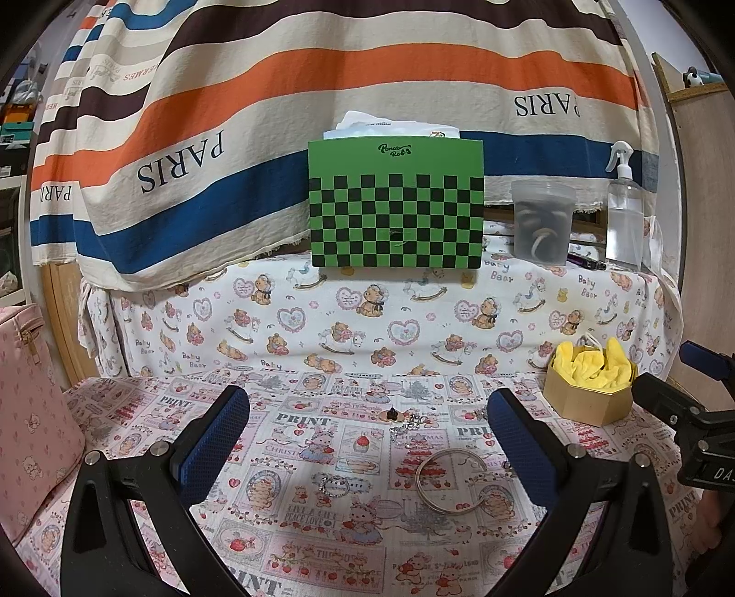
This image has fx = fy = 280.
**Question:** What's the range from the camera to the spot at pixel (404, 490)?
**Answer:** 17.8 centimeters

**Question:** Of the spot at pixel (350, 271) and the spot at pixel (598, 231), which sits deeper in the scene?
**Answer:** the spot at pixel (598, 231)

**Question:** How far apart are the spot at pixel (598, 231) and the spot at pixel (404, 490) in real space, point to point?
**Answer:** 51.5 centimeters

